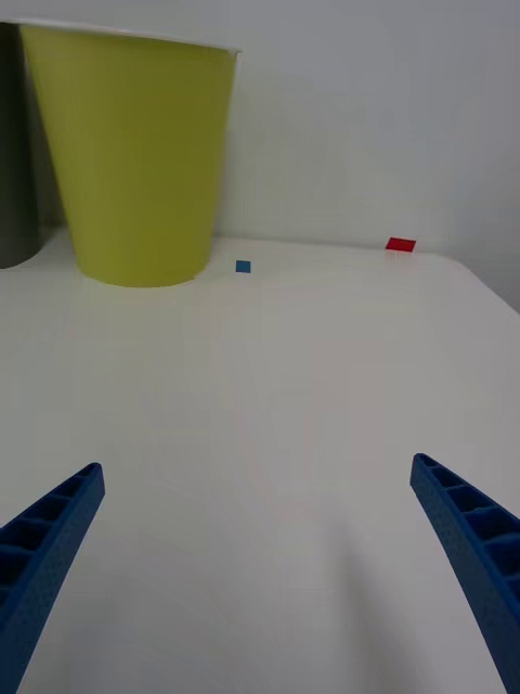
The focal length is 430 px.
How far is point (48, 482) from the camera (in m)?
0.246
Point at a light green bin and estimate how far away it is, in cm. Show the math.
Pixel: (135, 163)
Endpoints: (97, 279), (129, 37)
Size in pixels = sqrt((129 - 97)**2 + (279 - 37)**2) = 244 px
Real size ~ 22.9 cm
Depth = focal length * real size / size in pixels = 430 * 22.9 / 244 = 40.4 cm
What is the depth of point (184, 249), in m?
0.464
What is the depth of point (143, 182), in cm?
40.0
